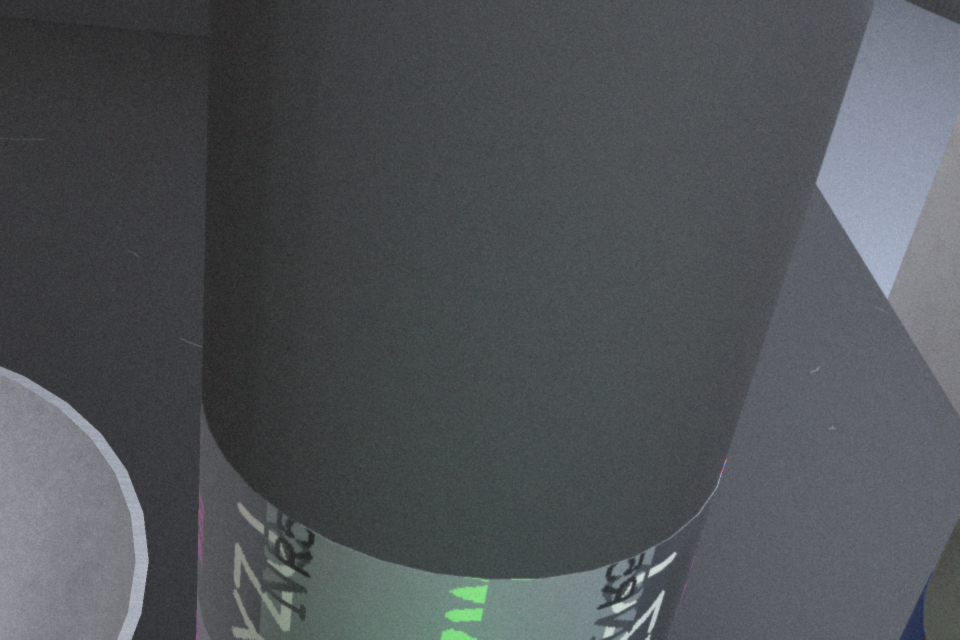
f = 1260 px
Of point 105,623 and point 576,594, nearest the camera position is point 576,594.
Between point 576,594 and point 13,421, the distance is 0.222 m.
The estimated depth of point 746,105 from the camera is 0.143 m.
